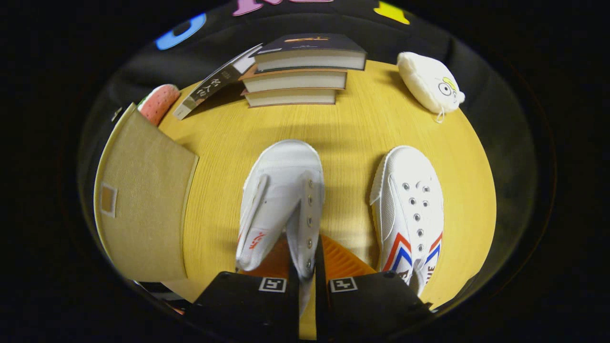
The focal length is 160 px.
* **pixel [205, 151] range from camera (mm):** 244
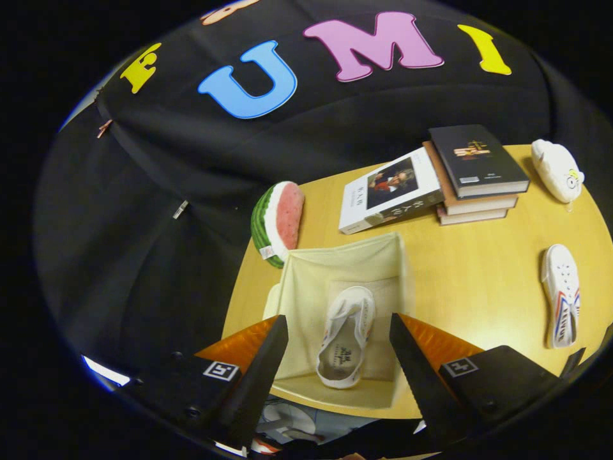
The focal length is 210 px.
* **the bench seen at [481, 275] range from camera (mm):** 289
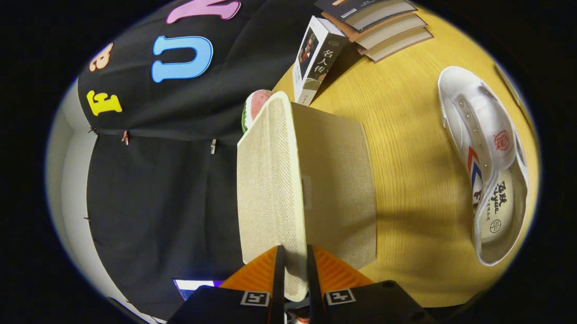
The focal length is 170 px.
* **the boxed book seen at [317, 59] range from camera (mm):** 272
